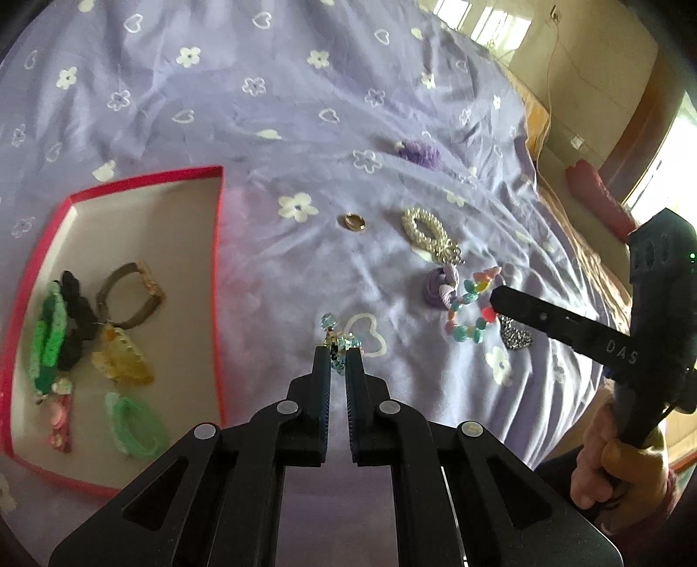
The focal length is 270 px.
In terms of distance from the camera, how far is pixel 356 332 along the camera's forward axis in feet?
0.661

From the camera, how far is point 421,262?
0.272m

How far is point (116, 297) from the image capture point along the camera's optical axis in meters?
0.164

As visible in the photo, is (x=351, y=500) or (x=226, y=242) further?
(x=226, y=242)

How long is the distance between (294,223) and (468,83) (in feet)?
1.996

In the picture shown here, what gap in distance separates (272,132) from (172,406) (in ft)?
1.153

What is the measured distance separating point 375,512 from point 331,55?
0.629 m

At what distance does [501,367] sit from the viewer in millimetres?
208

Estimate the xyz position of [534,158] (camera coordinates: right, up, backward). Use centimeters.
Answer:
(91.0, 58.7, -87.2)

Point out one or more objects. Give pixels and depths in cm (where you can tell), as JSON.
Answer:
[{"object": "gold ring", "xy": [355, 221]}, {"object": "pearl bracelet", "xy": [424, 229]}, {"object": "red tray", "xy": [185, 261], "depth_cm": 19.8}, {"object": "clear blue-and-pink crystal bracelet", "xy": [329, 324]}]

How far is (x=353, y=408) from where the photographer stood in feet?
0.266

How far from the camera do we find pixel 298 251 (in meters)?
0.236

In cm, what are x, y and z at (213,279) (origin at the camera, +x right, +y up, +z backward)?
(-8.1, 0.5, -16.5)

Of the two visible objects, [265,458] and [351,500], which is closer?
[265,458]

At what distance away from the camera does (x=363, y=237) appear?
0.268 meters

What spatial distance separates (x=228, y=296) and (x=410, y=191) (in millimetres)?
271

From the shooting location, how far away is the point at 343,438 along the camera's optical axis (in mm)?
146

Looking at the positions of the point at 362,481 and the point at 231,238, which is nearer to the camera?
the point at 362,481
